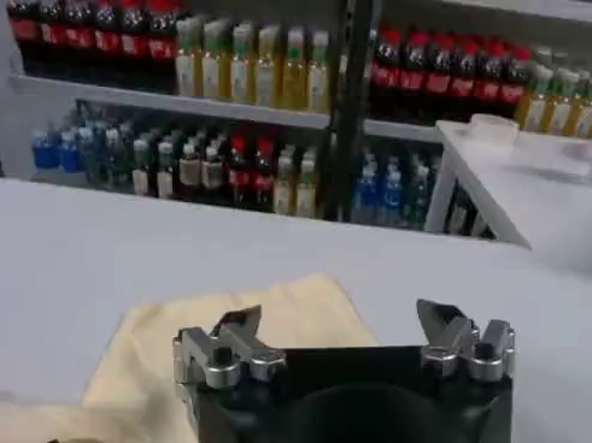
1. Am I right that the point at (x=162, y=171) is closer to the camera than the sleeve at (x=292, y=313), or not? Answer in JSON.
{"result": false}
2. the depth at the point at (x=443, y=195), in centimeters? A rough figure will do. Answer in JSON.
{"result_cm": 99}
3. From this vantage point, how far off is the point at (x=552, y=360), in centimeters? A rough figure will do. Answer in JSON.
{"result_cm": 27}
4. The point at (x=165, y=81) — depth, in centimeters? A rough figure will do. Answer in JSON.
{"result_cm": 118}
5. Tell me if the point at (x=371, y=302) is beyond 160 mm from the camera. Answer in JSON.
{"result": true}
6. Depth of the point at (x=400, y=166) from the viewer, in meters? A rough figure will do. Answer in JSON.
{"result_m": 1.29}
